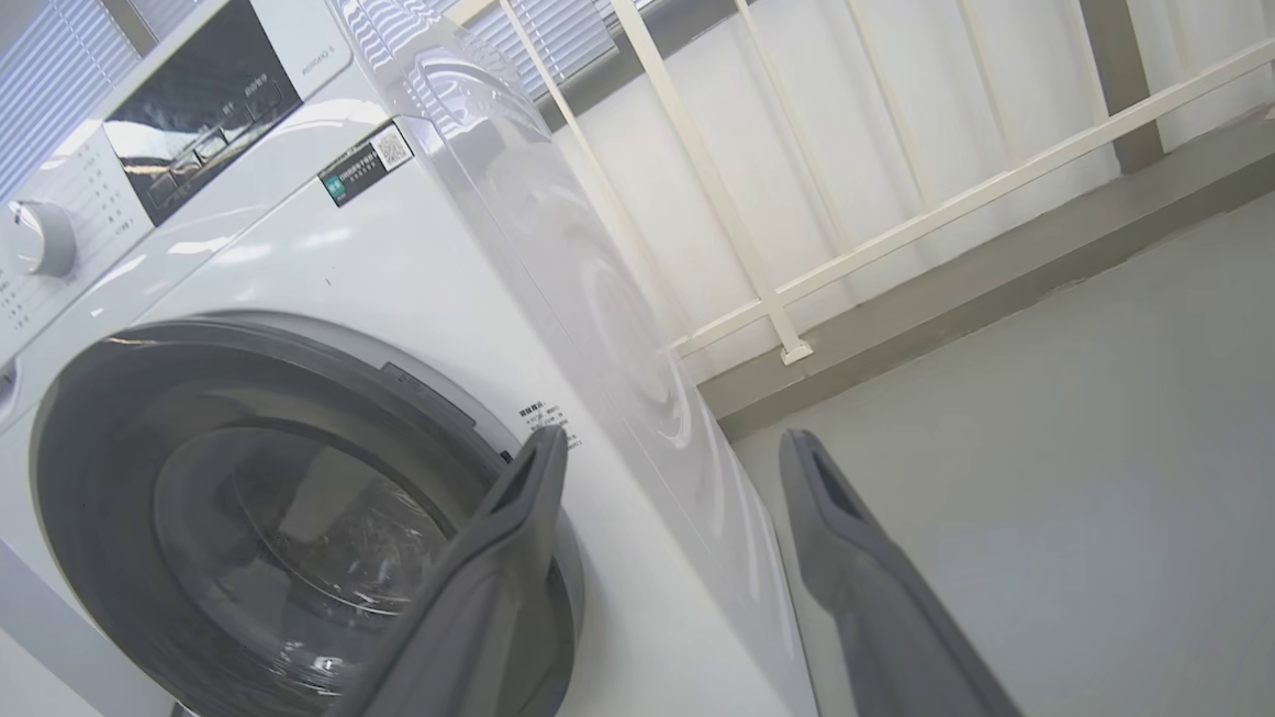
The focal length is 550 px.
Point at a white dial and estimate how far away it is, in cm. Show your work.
Position in the image: (42, 238)
Endpoints: (41, 202), (41, 276)
Apparent size = 276 - 202 = 74 px
True size ≈ 5.3 cm
Distance = focal length × true size / apparent size = 550 × 5.3 / 74 = 39.4 cm
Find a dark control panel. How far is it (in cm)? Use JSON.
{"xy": [198, 104], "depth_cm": 35.1}
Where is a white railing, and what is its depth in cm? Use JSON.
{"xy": [888, 236], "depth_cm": 111.6}
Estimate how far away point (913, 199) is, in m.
1.16
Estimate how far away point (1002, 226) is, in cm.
123.0
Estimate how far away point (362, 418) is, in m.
0.37
